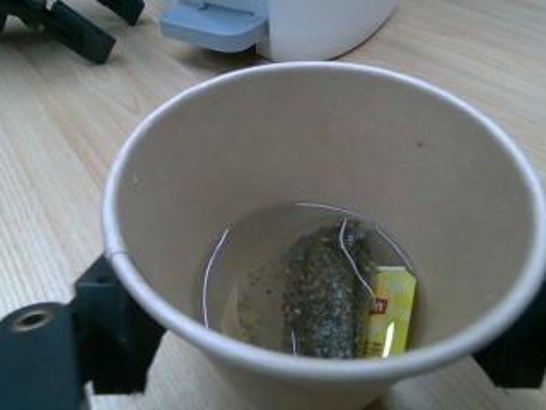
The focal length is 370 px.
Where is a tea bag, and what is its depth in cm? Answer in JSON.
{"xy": [330, 260], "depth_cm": 10.5}
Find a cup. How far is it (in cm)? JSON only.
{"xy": [340, 134], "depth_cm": 10.0}
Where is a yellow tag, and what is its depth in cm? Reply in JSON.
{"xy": [389, 313], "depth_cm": 9.5}
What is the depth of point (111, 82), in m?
0.247
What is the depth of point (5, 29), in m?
0.306
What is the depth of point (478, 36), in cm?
27.7
